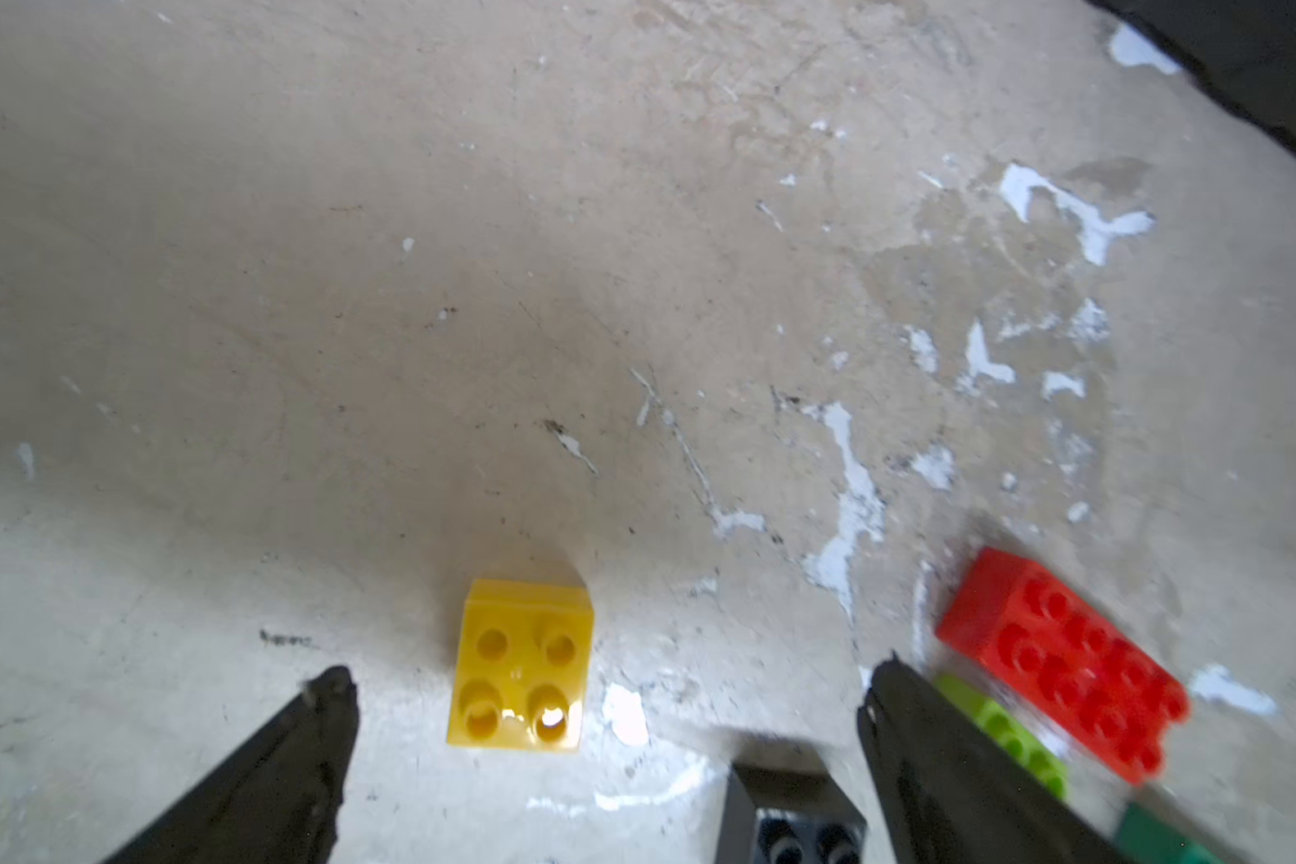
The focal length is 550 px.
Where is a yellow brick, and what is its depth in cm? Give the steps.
Position in the image: (519, 664)
Edge pixels: (456, 659), (587, 674)
Span in the image = sqrt((587 - 456)**2 + (674 - 659)**2) = 132 px
Actual span ~ 3.1 cm
Distance from the camera = focal length * actual span / span in the image = 550 * 3.1 / 132 = 12.9 cm
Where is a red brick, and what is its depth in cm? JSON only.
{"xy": [1063, 661], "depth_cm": 15.6}
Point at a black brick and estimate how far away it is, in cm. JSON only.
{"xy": [787, 825], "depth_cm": 14.1}
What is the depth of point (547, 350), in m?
0.156
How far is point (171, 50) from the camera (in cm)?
14.4
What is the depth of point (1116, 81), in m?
0.191
